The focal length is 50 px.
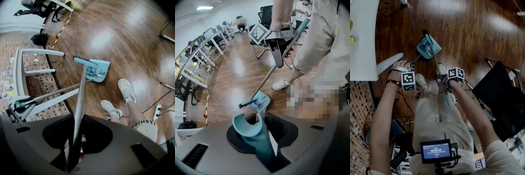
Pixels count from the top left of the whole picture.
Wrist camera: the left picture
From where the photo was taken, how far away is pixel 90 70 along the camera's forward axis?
621 millimetres

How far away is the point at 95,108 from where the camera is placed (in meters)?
0.771

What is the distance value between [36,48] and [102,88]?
6.853 ft

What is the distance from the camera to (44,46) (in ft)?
3.531

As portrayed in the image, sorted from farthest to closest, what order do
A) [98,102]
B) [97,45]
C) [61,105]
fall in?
[61,105], [98,102], [97,45]

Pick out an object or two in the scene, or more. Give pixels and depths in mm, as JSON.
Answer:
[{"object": "dustpan", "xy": [106, 65], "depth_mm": 513}]

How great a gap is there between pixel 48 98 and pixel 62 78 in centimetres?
50.3

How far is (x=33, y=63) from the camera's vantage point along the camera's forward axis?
73.6cm

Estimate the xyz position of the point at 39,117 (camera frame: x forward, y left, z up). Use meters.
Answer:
(0.572, 0.788, -0.517)

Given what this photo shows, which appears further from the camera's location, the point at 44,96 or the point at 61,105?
the point at 61,105

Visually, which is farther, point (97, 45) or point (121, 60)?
point (97, 45)

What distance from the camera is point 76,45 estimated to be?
0.629 metres

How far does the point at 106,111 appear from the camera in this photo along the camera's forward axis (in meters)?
0.683

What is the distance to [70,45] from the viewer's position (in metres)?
0.678

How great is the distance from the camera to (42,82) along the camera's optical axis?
0.816 metres

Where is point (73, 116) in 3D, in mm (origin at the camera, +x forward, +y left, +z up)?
(92, 26, -57)

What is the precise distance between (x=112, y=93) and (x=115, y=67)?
0.945ft

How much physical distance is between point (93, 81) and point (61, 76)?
74.0cm
